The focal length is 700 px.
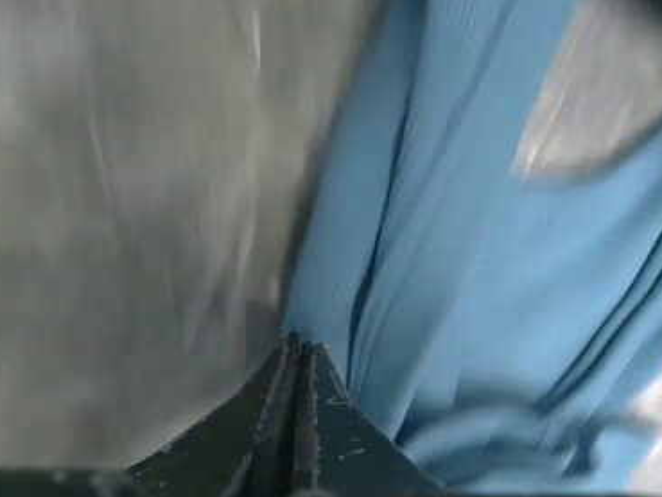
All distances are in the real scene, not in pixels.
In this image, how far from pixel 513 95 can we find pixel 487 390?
0.321 feet

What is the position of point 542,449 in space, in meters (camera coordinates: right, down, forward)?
(0.073, 0.070, 0.240)

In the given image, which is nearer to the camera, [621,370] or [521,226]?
[521,226]

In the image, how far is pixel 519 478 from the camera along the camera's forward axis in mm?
226

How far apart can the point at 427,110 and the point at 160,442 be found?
94 mm

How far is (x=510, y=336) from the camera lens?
0.701ft

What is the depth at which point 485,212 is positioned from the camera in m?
0.176

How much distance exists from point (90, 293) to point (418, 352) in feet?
0.275

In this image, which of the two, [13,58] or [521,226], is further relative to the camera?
[521,226]

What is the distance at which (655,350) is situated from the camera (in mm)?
262

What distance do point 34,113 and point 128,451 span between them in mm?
75

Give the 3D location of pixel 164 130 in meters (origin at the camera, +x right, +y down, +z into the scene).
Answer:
(-0.031, -0.022, 0.130)

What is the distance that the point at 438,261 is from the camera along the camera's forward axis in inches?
6.72

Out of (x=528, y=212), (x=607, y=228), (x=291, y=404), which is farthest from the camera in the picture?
(x=607, y=228)

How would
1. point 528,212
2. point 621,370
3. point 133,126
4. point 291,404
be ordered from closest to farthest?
point 291,404
point 133,126
point 528,212
point 621,370

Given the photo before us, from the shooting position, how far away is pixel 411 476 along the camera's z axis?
0.078 m

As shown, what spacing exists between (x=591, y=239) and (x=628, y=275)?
2.7cm

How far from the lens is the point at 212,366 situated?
15.6 cm

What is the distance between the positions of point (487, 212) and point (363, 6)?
0.061 meters

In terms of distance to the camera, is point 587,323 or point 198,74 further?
point 587,323

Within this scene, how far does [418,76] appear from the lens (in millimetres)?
148

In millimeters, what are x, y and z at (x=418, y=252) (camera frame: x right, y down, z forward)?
(21, 1, 167)

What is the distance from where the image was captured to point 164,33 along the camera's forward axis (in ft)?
0.408
